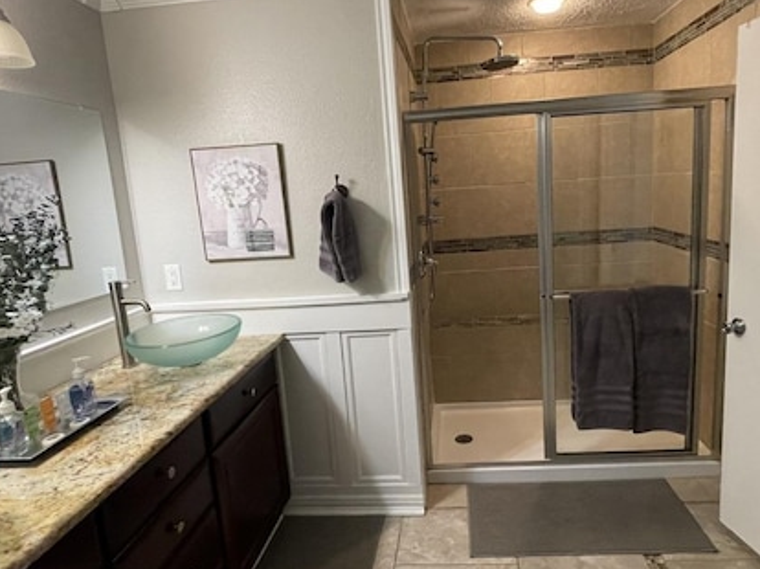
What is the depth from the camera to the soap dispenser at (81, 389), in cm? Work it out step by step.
Edges: (80, 357), (82, 421)
Actual size across the line of sight ~ 18.8 cm
Size in the image = sqrt((82 - 80)**2 + (421 - 357)**2) = 64 px
Focal length ~ 470 px
Depth = focal length * actual size / size in the image = 470 * 18.8 / 64 = 138.1 cm
